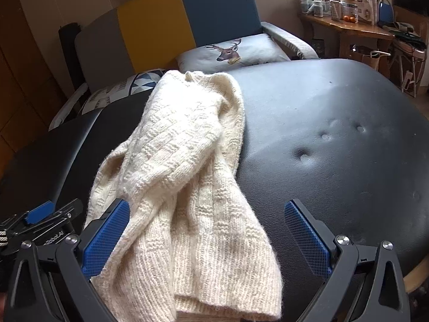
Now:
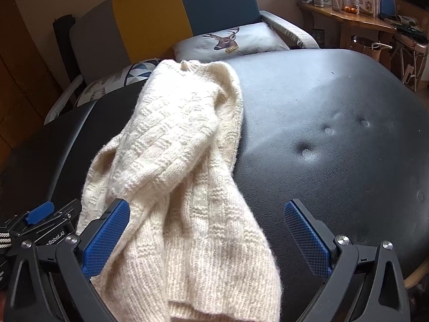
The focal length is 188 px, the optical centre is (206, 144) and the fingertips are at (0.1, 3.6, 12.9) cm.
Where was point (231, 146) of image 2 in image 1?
[233, 152]
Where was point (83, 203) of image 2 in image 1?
[91, 205]
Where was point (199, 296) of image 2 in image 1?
[205, 288]
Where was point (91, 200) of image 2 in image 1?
[99, 202]
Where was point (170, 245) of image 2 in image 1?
[176, 242]
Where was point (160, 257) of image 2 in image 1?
[168, 251]
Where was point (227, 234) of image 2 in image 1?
[231, 229]
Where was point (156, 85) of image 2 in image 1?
[163, 94]
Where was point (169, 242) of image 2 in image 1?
[176, 239]
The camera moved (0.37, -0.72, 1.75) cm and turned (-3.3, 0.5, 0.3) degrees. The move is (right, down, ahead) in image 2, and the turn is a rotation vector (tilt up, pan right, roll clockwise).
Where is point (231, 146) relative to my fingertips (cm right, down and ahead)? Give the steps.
Match in image 1: (233, 152)
Lens distortion: small
With the camera's turn undone = (233, 152) rotated by (3.3, -0.5, -0.3) degrees = (231, 141)
Parallax in y = 141 − 146 = -5 px, too small to triangulate
Depth by eye ≈ 24.5 cm
Right of the camera = (x − centre x) × depth / focal length = (231 − 206) × 24.5 / 188 = 3.3 cm
Down from the camera = (y − centre y) × depth / focal length = (146 − 144) × 24.5 / 188 = 0.3 cm
From the fingertips = (right, down, depth) − fingertips = (3.3, 0.3, 24.5) − (0.1, 3.6, 12.9) = (3.2, -3.3, 11.6) cm
Is that point where the fingertips would close? no
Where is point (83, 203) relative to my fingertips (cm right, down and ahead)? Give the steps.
Match in image 1: (91, 205)
Lens distortion: too large to triangulate
Depth by eye ≈ 23.8 cm
Right of the camera ≈ -19.2 cm
Down from the camera ≈ 9.2 cm
From the fingertips = (right, down, depth) − fingertips = (-19.2, 9.2, 23.8) − (0.1, 3.6, 12.9) = (-19.3, 5.6, 10.9) cm
Is that point where the fingertips would close? no
